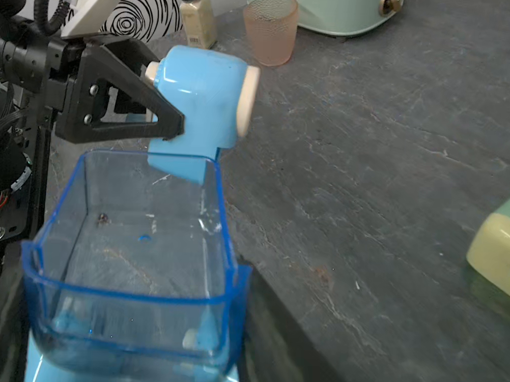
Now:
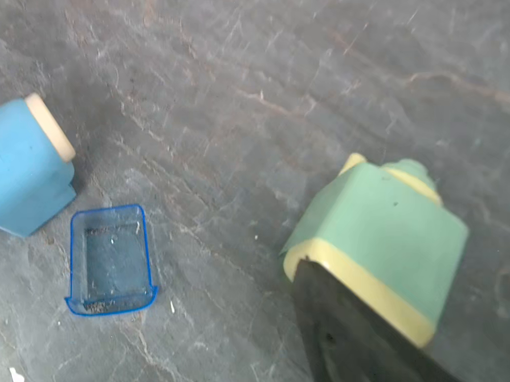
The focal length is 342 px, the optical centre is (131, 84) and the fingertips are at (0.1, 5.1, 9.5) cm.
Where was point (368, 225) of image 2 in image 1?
out of view
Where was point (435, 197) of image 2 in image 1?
out of view
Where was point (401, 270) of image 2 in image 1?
out of view
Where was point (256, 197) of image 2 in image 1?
[441, 225]
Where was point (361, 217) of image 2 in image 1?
out of view
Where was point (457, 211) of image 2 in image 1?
out of view
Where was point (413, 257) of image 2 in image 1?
out of view
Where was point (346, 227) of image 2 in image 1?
out of view
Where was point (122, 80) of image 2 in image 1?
[310, 129]
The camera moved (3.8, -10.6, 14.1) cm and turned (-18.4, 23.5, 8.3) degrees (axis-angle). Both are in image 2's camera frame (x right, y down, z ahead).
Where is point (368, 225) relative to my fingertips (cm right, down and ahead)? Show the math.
Same point in image 1: out of view, so can't triangulate
Estimated depth ≈ 16.3 cm
Right of the camera ≈ 11.4 cm
Down from the camera ≈ 6.3 cm
Offset = (right, down, depth) − fingertips = (11.4, 6.3, 16.3) − (0.1, 5.1, 9.5) = (11.3, 1.2, 6.8) cm
Between the fingers? no
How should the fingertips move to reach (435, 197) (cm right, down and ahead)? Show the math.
Same point in image 1: out of view, so can't triangulate
Estimated depth ≈ 17.1 cm
Right of the camera ≈ 15.3 cm
Down from the camera ≈ 5.3 cm
Offset = (right, down, depth) − fingertips = (15.3, 5.3, 17.1) − (0.1, 5.1, 9.5) = (15.2, 0.2, 7.6) cm
Between the fingers? no
